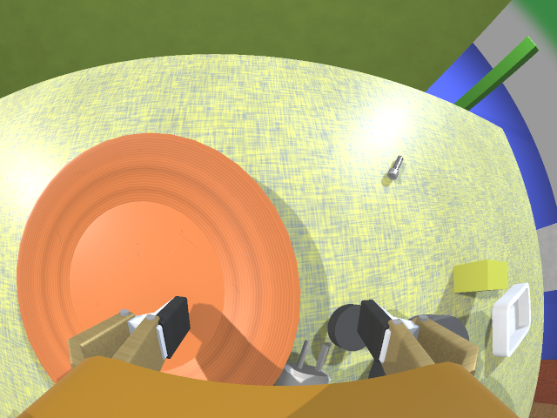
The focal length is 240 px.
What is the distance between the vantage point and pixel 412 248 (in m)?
0.176

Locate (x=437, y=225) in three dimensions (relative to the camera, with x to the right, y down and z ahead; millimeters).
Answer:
(152, 15, 191)

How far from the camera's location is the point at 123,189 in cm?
13.4

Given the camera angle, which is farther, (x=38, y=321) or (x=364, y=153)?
(x=364, y=153)

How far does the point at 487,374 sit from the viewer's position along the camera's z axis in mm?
155

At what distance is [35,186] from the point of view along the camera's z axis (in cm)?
12.2

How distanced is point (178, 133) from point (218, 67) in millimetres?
84

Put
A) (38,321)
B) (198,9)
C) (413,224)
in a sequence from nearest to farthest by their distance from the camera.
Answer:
(38,321) < (413,224) < (198,9)

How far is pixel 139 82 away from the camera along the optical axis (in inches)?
6.70

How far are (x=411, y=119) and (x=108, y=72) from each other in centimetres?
33.1

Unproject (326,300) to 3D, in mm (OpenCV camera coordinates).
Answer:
(33, 62, 149)

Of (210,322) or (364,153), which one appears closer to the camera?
(210,322)

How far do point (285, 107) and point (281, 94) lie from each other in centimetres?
1.6

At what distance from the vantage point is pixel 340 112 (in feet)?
0.667

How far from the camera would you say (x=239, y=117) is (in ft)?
0.584

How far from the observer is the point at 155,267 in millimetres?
129

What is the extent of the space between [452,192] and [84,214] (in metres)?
0.336
